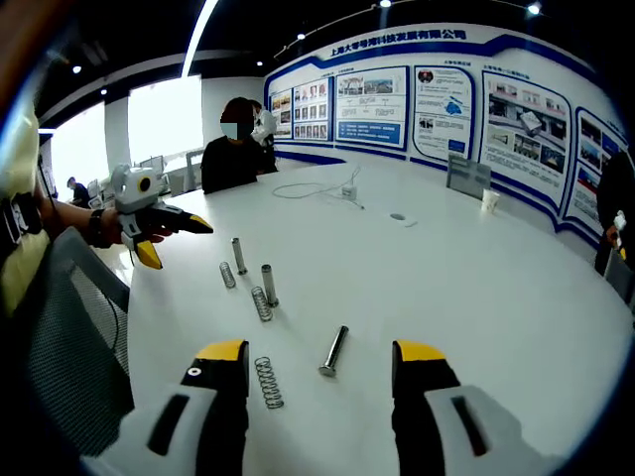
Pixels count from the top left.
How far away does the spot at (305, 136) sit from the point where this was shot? Approximately 3.281 m.
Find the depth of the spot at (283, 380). Approximately 0.166 m.
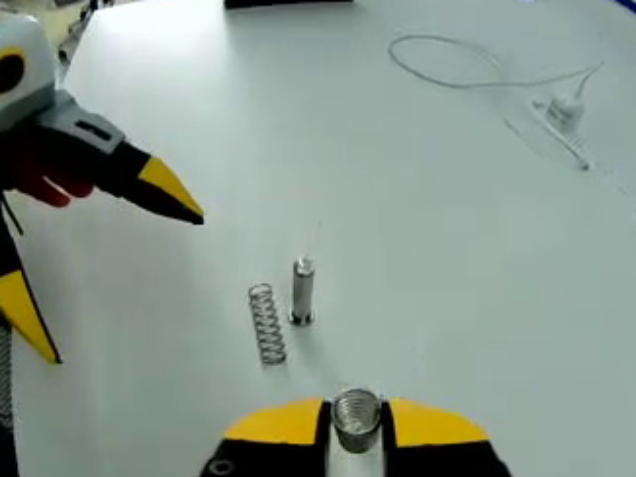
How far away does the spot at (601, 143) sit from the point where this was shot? Approximately 0.434 m.
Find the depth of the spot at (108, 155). Approximately 0.219 m.
